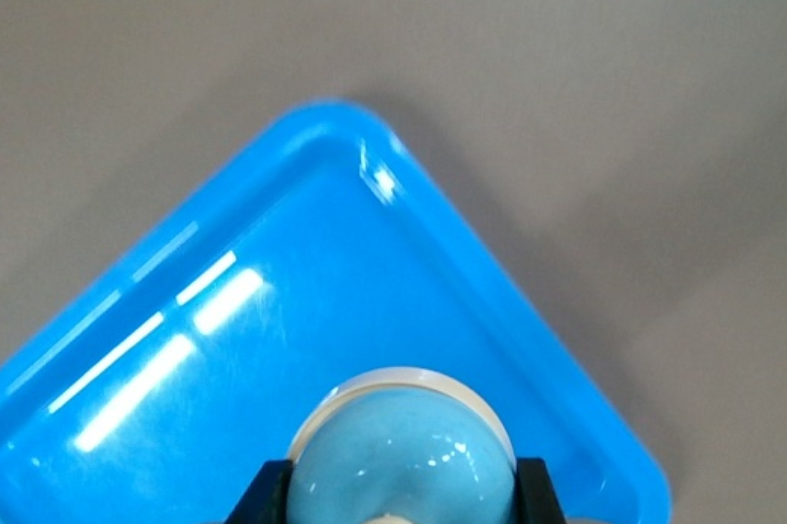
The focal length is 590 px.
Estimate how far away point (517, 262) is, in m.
0.286
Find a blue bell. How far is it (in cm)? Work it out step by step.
Location: (395, 509)
Opposite edges: (287, 499), (514, 499)
Size in the image = 514 - 287 = 227 px
Actual size ≈ 5.4 cm
Distance = focal length * actual size / size in the image = 590 * 5.4 / 227 = 14.0 cm
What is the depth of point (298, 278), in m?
0.290
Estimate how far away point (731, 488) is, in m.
0.298
